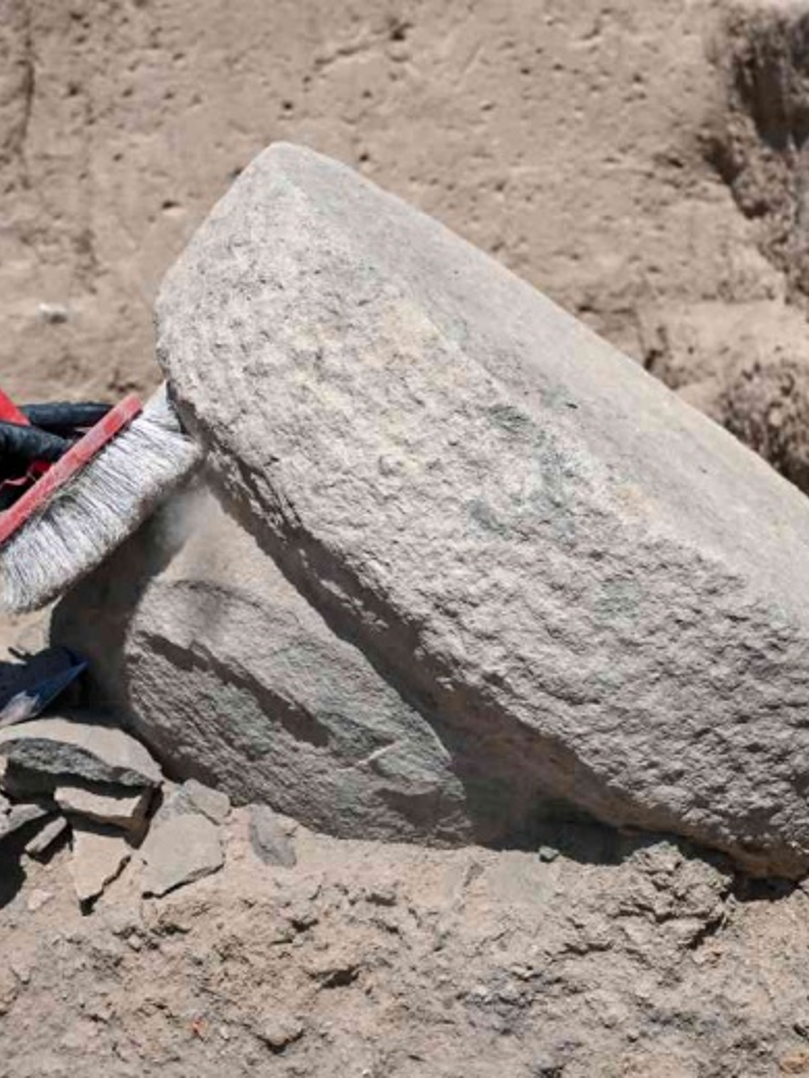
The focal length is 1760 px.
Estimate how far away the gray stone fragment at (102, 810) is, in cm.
254.9
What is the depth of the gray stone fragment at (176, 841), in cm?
254.9
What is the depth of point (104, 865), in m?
2.572
